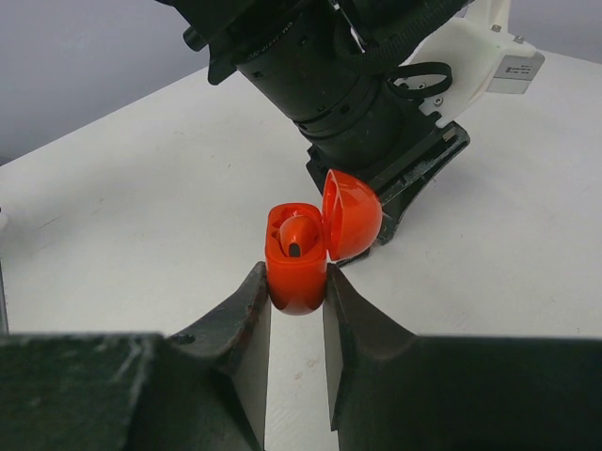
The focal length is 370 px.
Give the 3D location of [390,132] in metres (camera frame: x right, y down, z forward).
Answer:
(0.054, -0.059, 0.225)

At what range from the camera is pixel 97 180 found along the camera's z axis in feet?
1.56

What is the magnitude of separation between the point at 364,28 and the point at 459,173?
0.792 ft

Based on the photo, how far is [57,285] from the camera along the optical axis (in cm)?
36.6

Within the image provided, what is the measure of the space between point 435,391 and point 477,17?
0.24m

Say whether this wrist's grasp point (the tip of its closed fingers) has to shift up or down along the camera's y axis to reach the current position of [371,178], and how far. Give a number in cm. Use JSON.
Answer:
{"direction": "up", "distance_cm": 5.0}

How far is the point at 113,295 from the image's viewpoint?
343 mm

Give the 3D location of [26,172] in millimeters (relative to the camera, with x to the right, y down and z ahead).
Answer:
(-399, -81, 524)

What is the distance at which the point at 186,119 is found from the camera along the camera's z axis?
537 millimetres

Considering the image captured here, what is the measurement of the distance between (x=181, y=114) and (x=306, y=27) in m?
0.44

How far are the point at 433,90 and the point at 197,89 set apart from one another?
475mm

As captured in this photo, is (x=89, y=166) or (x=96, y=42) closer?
(x=89, y=166)

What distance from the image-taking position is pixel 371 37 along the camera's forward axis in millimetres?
167

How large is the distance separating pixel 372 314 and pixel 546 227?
285 millimetres

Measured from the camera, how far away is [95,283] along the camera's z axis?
0.36 metres

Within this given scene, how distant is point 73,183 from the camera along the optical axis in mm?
483

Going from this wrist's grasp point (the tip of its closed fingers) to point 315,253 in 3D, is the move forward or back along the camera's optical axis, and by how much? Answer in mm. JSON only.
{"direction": "back", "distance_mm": 33}

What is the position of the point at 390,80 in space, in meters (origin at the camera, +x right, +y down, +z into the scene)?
(0.057, -0.095, 0.234)

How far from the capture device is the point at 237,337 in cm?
7.6

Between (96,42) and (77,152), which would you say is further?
(96,42)

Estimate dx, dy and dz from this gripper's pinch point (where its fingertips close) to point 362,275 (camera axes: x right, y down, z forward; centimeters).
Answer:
(5.2, 2.2, 15.9)

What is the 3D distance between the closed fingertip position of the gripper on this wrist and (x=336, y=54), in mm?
109

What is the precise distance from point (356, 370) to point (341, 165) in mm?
190

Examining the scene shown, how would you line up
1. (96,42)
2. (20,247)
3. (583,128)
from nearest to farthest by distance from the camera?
(583,128) < (20,247) < (96,42)

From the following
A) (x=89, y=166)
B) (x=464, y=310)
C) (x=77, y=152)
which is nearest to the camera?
(x=464, y=310)

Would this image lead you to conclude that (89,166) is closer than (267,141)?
No

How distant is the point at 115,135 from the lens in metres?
0.55
